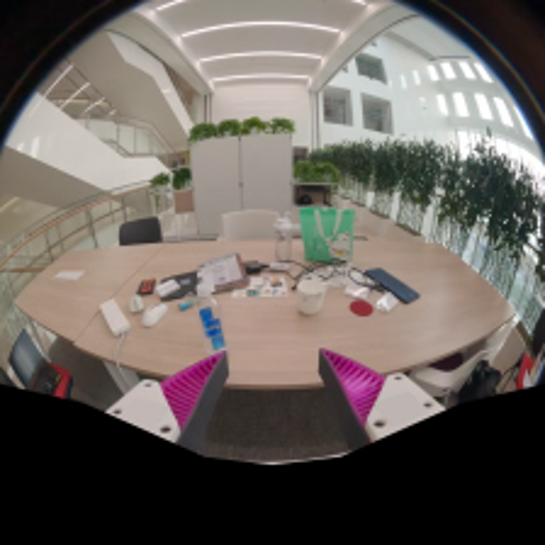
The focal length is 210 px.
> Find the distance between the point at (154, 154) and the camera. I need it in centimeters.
roughly 473.2 centimeters
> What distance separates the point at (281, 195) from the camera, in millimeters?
roughly 3128 millimeters
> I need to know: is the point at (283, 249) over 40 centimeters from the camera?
yes
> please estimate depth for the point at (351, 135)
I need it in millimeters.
roughly 5998 millimeters
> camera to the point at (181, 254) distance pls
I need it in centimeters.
roughly 118.0 centimeters
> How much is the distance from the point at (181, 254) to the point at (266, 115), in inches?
roughly 314.6 inches
